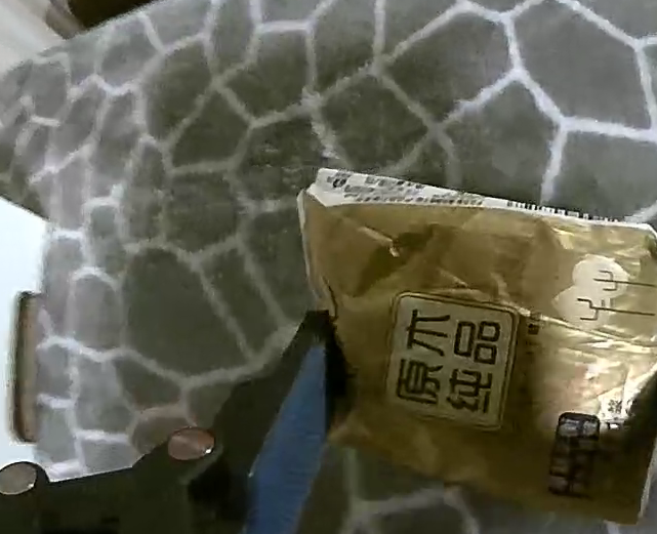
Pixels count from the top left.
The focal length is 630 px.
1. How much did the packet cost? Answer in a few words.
Can't tell from the photo.
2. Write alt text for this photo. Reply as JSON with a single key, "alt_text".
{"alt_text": "A gripper beside a shiny packet with Chinese characters, on grey fabric with a white web-like pattern."}
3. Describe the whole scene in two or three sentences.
A crinkled gold packet printed with Chinese characters is on the right, against grey fabric covered in irregular white lines. A dark gripper with a blue part reaches in from the lower left, its tip at the packet's edge. At the far left there is a pale area with a brownish object partly in view.
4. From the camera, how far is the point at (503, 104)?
15.8 centimetres
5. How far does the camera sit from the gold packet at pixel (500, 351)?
10.6 centimetres
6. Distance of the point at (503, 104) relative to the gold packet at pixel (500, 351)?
7.9 centimetres
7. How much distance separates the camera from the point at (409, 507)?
14.5 centimetres
